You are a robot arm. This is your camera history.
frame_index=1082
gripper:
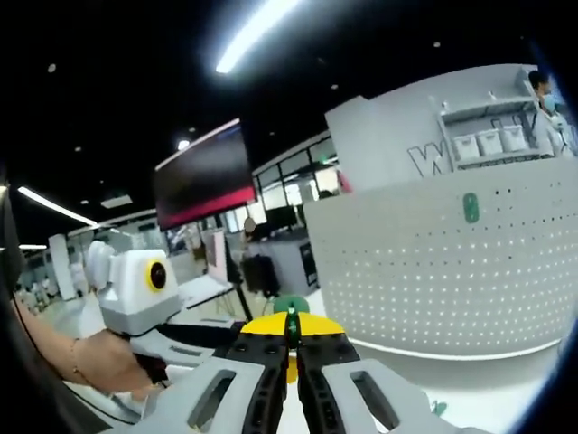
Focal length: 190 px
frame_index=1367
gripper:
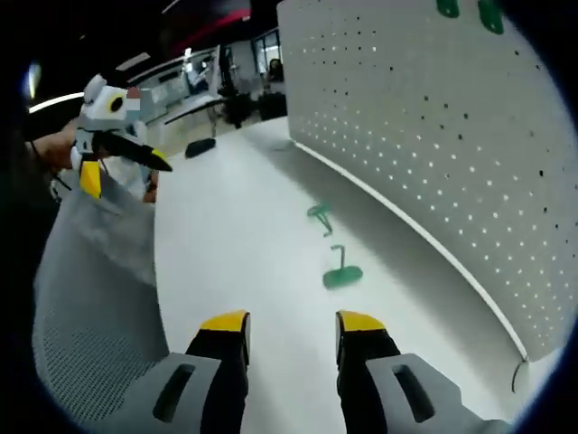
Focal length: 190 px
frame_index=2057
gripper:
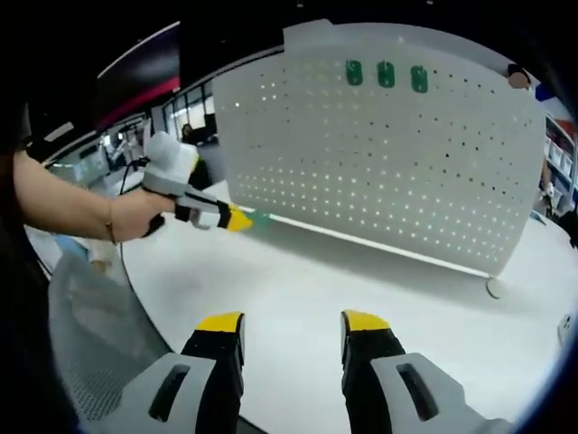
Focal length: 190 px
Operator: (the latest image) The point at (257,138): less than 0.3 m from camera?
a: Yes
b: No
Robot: b
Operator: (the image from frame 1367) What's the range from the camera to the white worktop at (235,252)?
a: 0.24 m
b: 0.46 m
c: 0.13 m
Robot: a
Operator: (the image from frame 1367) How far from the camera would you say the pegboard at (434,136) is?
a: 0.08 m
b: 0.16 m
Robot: b
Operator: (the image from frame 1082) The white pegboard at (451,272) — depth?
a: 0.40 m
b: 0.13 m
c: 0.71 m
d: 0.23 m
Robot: d
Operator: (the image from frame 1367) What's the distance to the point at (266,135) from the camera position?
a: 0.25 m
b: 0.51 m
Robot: b
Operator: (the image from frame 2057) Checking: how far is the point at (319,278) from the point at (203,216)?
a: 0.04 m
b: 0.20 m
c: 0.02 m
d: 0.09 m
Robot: b
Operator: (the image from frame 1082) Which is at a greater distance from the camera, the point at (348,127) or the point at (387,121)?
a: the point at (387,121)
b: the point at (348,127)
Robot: b
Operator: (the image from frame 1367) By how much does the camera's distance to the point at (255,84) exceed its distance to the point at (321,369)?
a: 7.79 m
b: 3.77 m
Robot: b
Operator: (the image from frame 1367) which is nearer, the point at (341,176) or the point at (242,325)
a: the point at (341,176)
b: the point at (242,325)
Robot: b
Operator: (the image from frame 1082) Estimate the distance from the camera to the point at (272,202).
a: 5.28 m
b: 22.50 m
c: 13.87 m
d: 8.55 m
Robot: a
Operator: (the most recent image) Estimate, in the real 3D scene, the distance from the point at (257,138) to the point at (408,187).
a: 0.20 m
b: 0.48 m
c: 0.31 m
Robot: c
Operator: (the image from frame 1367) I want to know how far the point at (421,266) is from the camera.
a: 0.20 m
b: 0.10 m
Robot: a
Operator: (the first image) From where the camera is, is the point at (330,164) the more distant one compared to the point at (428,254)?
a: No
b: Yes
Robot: b
